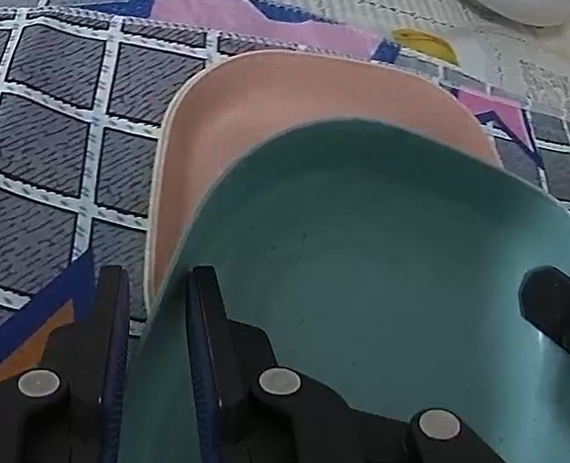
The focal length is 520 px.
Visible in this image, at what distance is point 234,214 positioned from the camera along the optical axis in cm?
13.5

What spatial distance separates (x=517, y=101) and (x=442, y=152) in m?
0.20

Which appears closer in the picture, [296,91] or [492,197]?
[492,197]

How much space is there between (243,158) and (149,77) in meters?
0.10

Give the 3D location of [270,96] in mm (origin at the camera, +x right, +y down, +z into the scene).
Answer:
(-5, -54, 206)

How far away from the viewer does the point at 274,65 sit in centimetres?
20.1

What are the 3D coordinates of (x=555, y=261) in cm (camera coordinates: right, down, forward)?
(8.8, 1.3, 15.3)

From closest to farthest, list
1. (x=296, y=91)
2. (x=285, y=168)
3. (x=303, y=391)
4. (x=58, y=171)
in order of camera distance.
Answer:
(x=303, y=391) → (x=285, y=168) → (x=58, y=171) → (x=296, y=91)

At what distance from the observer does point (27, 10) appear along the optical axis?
0.19 metres

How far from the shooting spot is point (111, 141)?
0.621 ft

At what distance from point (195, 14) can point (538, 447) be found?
0.731 feet

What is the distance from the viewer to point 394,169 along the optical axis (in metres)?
0.15

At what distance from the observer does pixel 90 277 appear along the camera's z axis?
167 mm

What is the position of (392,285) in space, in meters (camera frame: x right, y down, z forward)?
(0.033, 0.017, 0.155)

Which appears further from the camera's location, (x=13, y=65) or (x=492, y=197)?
(x=13, y=65)

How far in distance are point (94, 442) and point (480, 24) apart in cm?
35.5

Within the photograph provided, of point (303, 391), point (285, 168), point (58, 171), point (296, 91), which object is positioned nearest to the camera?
point (303, 391)

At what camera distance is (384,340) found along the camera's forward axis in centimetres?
15.3

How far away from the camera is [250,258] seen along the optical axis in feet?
0.46

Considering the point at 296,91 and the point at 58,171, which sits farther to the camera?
the point at 296,91

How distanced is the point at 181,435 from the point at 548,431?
0.12m

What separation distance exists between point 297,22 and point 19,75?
136mm

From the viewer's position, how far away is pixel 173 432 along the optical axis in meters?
0.12
